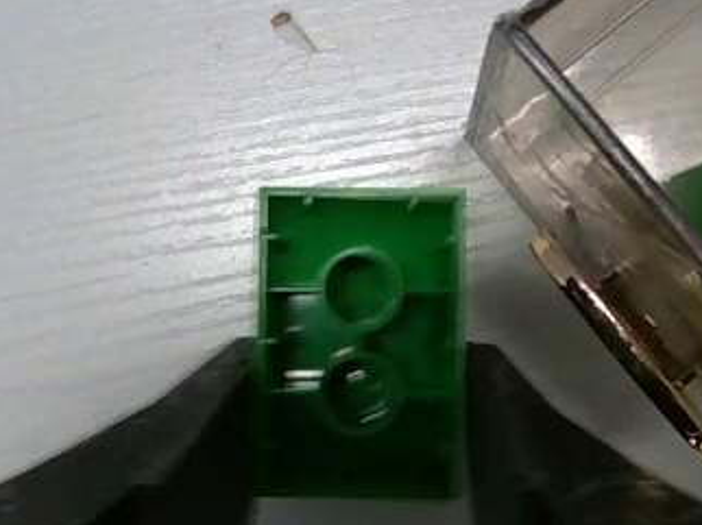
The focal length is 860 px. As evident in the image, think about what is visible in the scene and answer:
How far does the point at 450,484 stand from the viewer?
13.2cm

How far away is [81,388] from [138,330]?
15mm

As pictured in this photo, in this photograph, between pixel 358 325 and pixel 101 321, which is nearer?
pixel 358 325

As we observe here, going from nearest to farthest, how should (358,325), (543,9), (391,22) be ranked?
(543,9) < (358,325) < (391,22)

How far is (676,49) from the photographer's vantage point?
0.15 meters

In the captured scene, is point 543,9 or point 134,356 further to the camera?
point 134,356

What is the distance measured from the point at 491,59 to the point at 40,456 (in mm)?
108

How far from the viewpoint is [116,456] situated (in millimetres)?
93

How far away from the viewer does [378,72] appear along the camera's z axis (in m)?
0.15

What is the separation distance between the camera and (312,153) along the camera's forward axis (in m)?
0.15

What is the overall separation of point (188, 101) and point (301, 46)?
2.2 centimetres

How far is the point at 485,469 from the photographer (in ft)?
0.39

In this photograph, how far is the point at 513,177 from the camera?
131 mm

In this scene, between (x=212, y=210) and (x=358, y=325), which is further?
(x=212, y=210)

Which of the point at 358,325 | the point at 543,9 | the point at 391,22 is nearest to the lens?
the point at 543,9

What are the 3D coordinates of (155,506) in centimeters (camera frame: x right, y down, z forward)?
(-2.0, 2.5, 8.8)

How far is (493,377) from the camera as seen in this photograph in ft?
0.40

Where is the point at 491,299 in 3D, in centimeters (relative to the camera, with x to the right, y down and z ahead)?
(2.5, 0.6, 14.8)

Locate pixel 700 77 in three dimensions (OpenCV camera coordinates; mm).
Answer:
(61, -32, 146)

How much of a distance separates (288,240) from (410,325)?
2.3cm

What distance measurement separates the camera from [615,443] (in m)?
0.15

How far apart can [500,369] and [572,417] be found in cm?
3.0

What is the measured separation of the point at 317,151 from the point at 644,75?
0.06 metres
